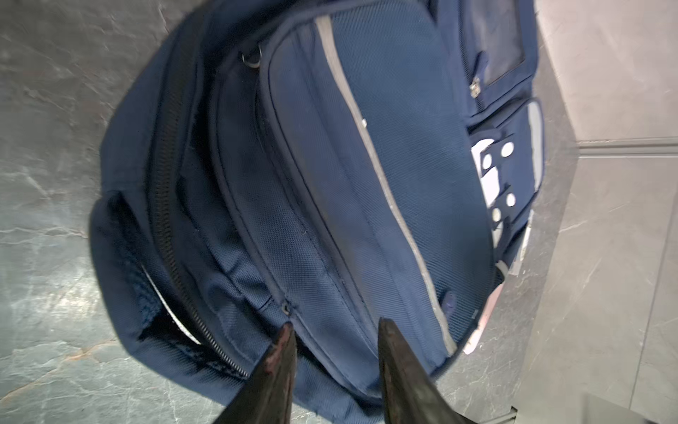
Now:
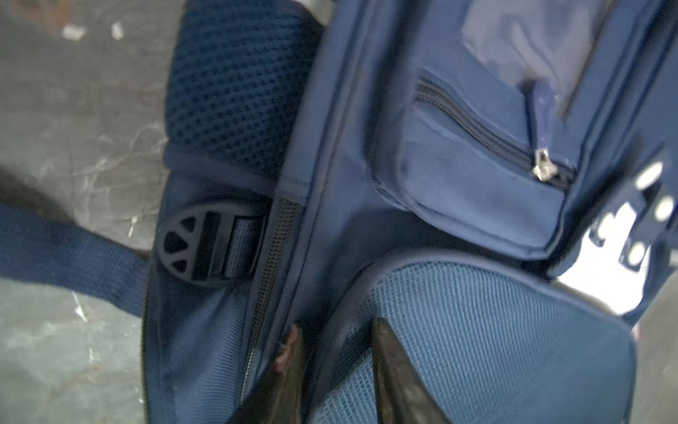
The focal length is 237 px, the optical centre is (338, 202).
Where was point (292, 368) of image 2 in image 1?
on the gripper
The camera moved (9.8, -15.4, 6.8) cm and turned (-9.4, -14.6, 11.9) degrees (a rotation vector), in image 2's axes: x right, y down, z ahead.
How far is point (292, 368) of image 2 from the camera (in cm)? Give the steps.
Same point in image 1: it moves with the camera, so can't triangulate
Depth by eye ≈ 7.0 cm
